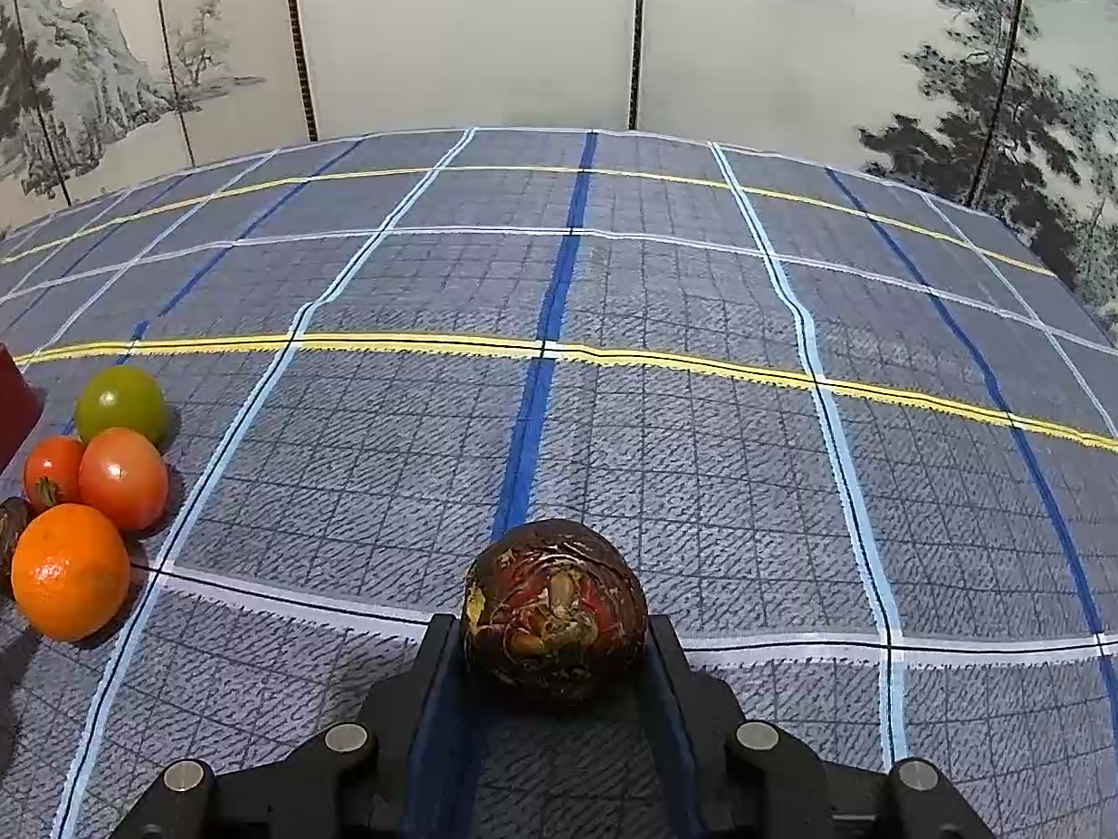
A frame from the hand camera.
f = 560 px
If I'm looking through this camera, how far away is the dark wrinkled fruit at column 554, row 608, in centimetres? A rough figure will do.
10 centimetres
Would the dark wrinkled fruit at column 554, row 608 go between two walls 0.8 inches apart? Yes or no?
no
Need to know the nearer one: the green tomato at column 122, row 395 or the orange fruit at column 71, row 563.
the orange fruit
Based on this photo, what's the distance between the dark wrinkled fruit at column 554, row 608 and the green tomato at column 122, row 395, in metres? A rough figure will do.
0.16 metres
